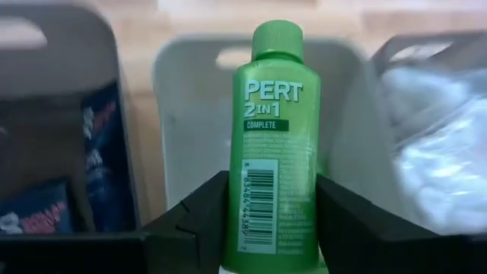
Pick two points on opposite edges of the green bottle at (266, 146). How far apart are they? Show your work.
Real span ~ 3.1 cm
Edge pixels: (231, 146), (317, 146)
Span in the image = 317 - 231 = 86 px
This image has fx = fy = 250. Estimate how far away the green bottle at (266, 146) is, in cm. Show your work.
Distance from the camera = focal length * real span / span in the image = 250 * 3.1 / 86 = 9.0 cm
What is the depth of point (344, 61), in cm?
17.3
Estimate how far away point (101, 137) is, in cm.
16.9
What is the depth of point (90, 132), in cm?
17.5
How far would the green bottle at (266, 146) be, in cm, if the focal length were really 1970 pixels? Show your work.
Distance from the camera = focal length * real span / span in the image = 1970 * 3.1 / 86 = 71.0 cm
